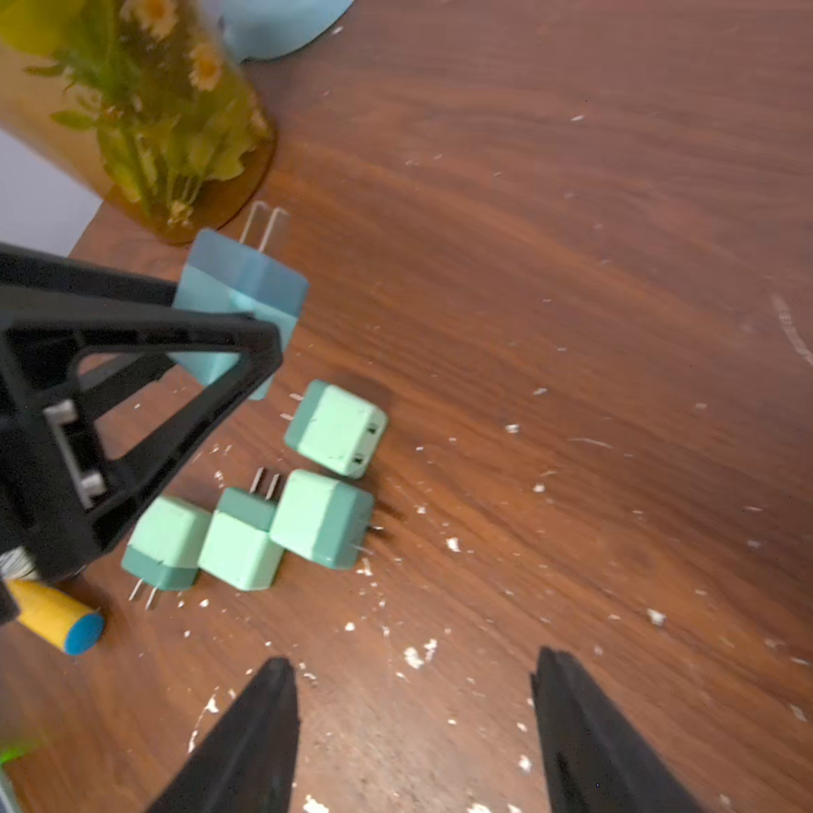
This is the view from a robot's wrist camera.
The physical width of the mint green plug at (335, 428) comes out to 5.2cm.
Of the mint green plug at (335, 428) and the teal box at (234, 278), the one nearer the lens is the teal box.
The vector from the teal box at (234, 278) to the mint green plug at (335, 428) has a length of 12.5cm.
